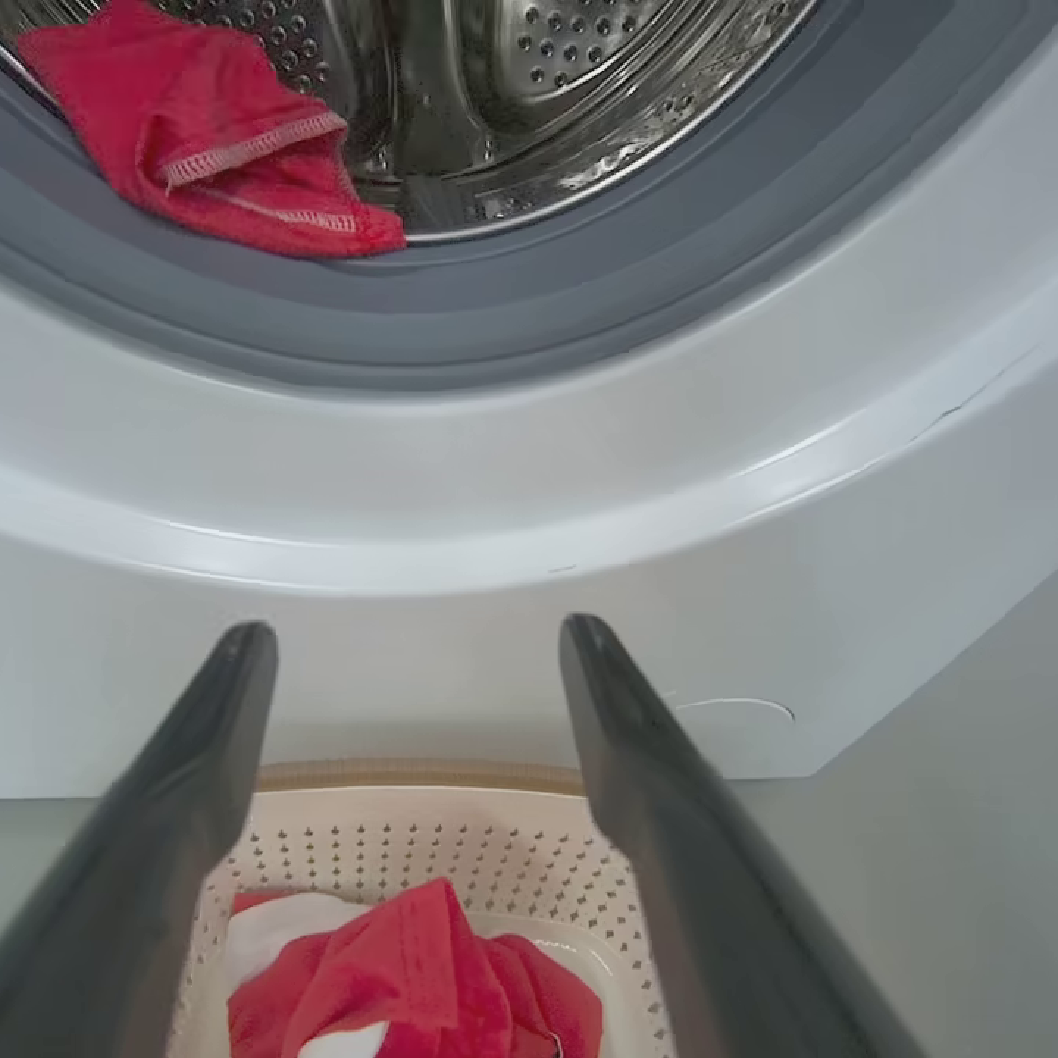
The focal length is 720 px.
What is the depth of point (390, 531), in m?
0.309
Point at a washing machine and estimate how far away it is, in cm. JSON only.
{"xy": [861, 262], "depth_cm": 22.9}
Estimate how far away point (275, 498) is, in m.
0.302
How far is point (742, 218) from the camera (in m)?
0.230
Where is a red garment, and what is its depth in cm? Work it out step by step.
Pixel: (215, 149)
Edge pixels: (148, 209), (274, 71)
Apparent size = sqrt((274 - 148)**2 + (209 - 71)**2) = 187 px
Physical size ~ 6.7 cm
Depth = focal length * physical size / apparent size = 720 * 6.7 / 187 = 25.8 cm
